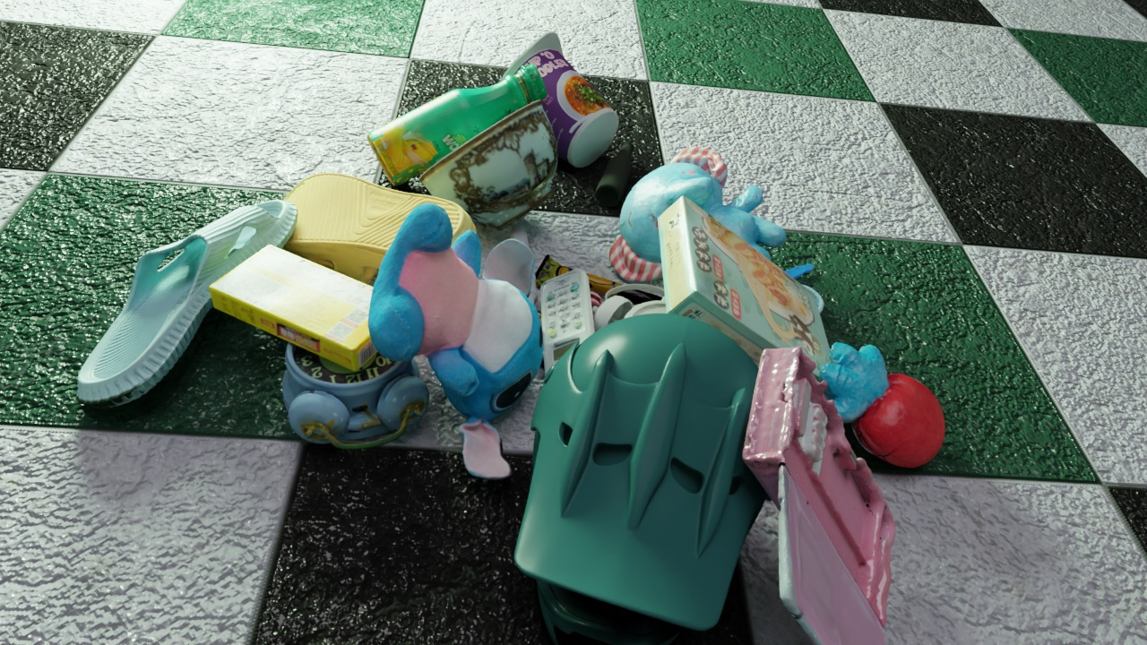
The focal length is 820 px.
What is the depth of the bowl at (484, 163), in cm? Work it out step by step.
Edge pixels: (431, 195), (547, 118)
Physical size across the line of sight: about 15.2 cm
Apparent size = sqrt((547 - 431)^2 + (195 - 118)^2) = 139 px
Depth = focal length * physical size / apparent size = 820 * 15.2 / 139 = 89.7 cm
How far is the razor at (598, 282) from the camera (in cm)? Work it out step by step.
Edge pixels: (537, 269), (662, 295)
Physical size across the line of sight: about 13.3 cm
Apparent size = sqrt((662 - 537)^2 + (295 - 269)^2) = 128 px
Depth = focal length * physical size / apparent size = 820 * 13.3 / 128 = 85.2 cm
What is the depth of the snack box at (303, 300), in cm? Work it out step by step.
Edge pixels: (216, 280), (375, 355)
Physical size across the line of sight: about 15.0 cm
Apparent size = sqrt((375 - 216)^2 + (355 - 280)^2) = 176 px
Depth = focal length * physical size / apparent size = 820 * 15.0 / 176 = 69.9 cm
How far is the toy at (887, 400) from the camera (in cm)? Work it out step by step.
Edge pixels: (823, 364), (937, 454)
Physical size across the line of sight: about 12.8 cm
Apparent size = sqrt((937 - 823)^2 + (454 - 364)^2) = 145 px
Depth = focal length * physical size / apparent size = 820 * 12.8 / 145 = 72.4 cm
